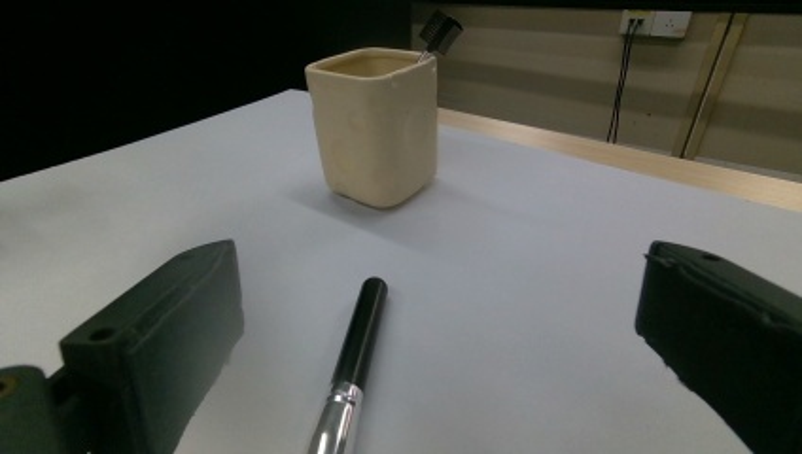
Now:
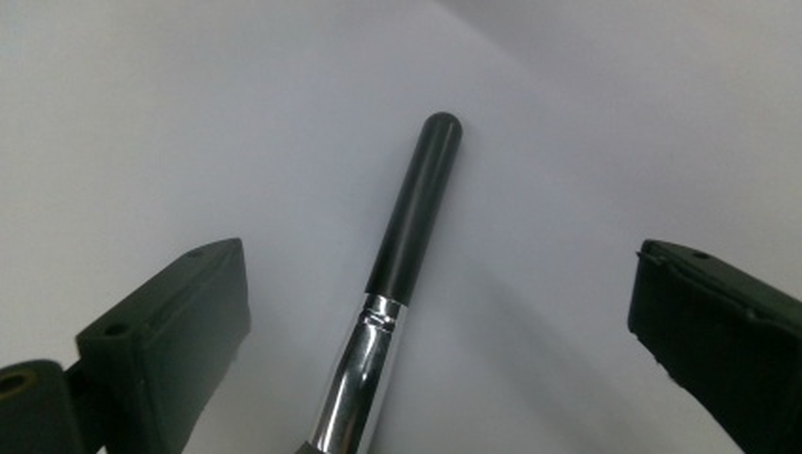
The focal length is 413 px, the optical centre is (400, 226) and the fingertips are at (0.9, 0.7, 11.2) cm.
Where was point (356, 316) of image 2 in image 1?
[325, 399]
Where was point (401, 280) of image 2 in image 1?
[360, 372]
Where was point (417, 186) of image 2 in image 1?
[363, 310]
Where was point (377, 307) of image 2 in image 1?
[342, 390]
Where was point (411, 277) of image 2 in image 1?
[365, 373]
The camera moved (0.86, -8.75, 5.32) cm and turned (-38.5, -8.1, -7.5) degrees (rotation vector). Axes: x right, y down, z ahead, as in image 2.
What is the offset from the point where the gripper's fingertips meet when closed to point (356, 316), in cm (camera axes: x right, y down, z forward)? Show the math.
In image 1: (325, 399)
Lens distortion: small
With the camera's turn undone = (325, 399) rotated by (38.5, 8.1, 7.5) degrees = (385, 102)
Parallax in y = 102 − 316 = -214 px
Pixels from centre = 102 − 226 = -124 px
Depth = (focal length × move down − pixels from centre × move ahead) / parallax = (413 × (-8.75) − (-124) × 5.32) / (-214) = (-3613.75 − (-659.68)) / (-214) = -2954.07 / (-214) = 13.8 cm
Right of the camera = (x − centre x) × depth / focal length = (356 − 400) × 13.8 / 413 = -1.5 cm
Down from the camera = (y − centre y) × depth / focal length = (316 − 226) × 13.8 / 413 = 3.0 cm
Offset = (right, down, depth) − fingertips = (-1.5, 3.0, 13.8) − (0.9, 0.7, 11.2) = (-2.4, 2.3, 2.6) cm
If I closed now, would that point be between the fingertips? no
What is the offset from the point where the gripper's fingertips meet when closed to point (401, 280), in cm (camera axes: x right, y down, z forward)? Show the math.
In image 1: (360, 372)
Lens distortion: small
With the camera's turn undone = (360, 372) rotated by (38.5, 8.1, 7.5) degrees = (421, 81)
Parallax in y = 81 − 280 = -199 px
Pixels from centre = 81 − 226 = -145 px
Depth = (focal length × move down − pixels from centre × move ahead) / parallax = (413 × (-8.75) − (-145) × 5.32) / (-199) = (-3613.75 − (-771.4)) / (-199) = -2842.35 / (-199) = 14.3 cm
Right of the camera = (x − centre x) × depth / focal length = (401 − 400) × 14.3 / 413 = 0.0 cm
Down from the camera = (y − centre y) × depth / focal length = (280 − 226) × 14.3 / 413 = 1.9 cm
Offset = (right, down, depth) − fingertips = (0.0, 1.9, 14.3) − (0.9, 0.7, 11.2) = (-0.9, 1.2, 3.1) cm
If I closed now, would that point be between the fingertips? no
